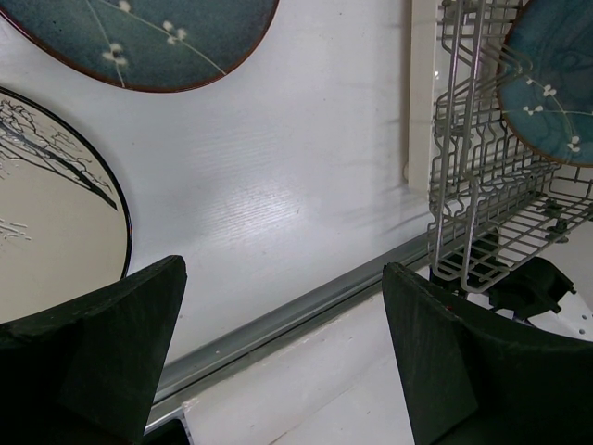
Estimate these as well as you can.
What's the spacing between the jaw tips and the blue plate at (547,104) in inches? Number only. 17.2
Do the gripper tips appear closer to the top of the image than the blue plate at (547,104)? no
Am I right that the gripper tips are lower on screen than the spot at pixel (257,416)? no
